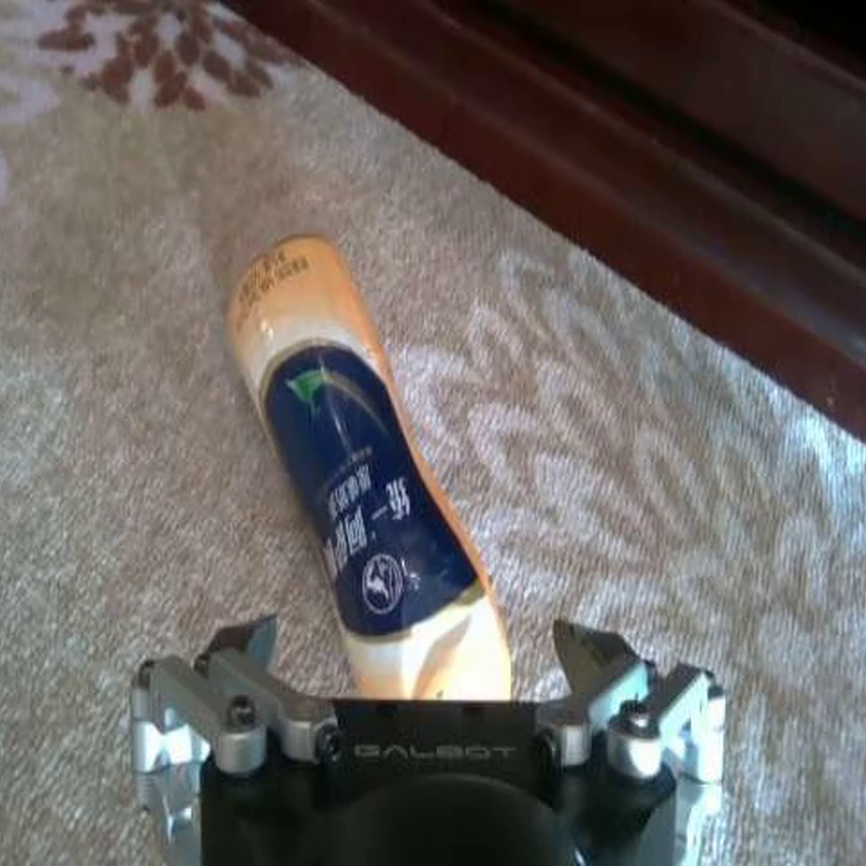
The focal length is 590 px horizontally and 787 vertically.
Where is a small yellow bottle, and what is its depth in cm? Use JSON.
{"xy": [421, 626], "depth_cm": 20.9}
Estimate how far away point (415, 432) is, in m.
0.309
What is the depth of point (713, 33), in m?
0.304
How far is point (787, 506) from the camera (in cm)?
32.0
